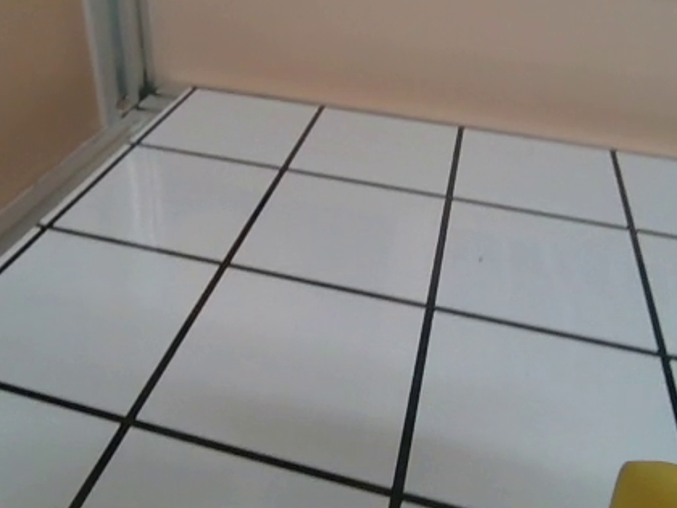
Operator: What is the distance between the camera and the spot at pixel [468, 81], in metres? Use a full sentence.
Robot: The spot at pixel [468, 81] is at a depth of 0.47 metres.
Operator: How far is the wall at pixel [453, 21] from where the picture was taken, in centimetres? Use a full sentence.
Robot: The wall at pixel [453, 21] sits 45 centimetres from the camera.
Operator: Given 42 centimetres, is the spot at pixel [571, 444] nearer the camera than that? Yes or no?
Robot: Yes
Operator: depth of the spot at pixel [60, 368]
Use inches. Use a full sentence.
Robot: The estimated depth of the spot at pixel [60, 368] from the camera is 10 inches.
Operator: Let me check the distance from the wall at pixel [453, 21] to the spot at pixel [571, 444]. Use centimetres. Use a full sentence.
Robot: Between the wall at pixel [453, 21] and the spot at pixel [571, 444], the distance is 31 centimetres.
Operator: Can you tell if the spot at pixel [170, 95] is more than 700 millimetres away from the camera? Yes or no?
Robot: No
